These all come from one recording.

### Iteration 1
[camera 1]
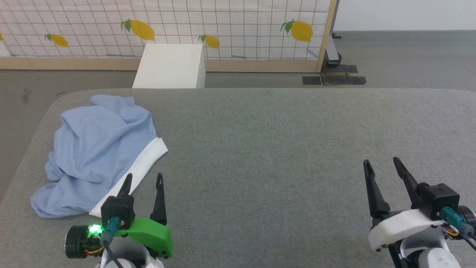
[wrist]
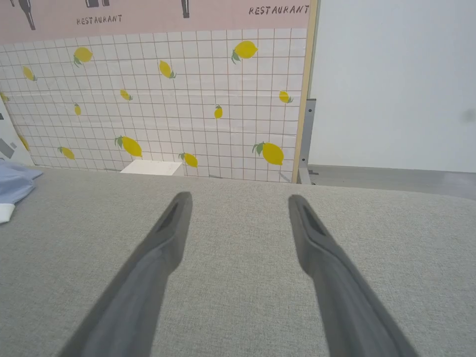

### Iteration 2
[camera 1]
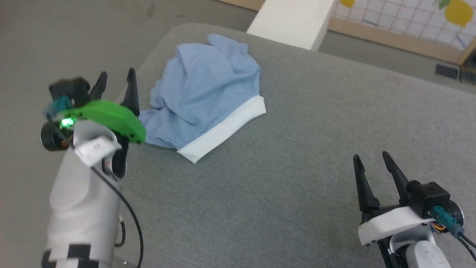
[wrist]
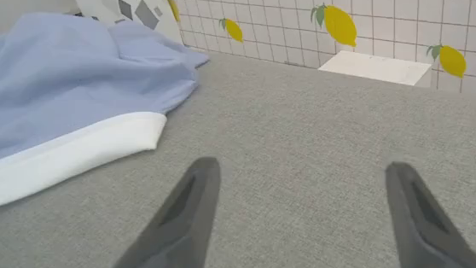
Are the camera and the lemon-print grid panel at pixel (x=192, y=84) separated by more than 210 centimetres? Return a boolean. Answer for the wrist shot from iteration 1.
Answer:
false
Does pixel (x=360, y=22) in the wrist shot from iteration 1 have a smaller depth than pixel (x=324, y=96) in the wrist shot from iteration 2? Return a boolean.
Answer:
false
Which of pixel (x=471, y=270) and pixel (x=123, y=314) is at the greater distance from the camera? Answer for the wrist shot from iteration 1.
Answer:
pixel (x=471, y=270)
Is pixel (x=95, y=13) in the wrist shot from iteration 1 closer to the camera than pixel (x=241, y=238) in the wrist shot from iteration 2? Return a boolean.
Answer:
false
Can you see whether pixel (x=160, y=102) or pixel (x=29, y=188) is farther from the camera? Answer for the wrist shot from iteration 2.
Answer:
pixel (x=160, y=102)
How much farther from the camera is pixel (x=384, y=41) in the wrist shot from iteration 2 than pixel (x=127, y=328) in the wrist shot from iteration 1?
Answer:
81.6 centimetres
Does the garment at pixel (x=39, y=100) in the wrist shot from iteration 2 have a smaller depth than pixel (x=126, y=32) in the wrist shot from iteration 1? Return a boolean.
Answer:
true
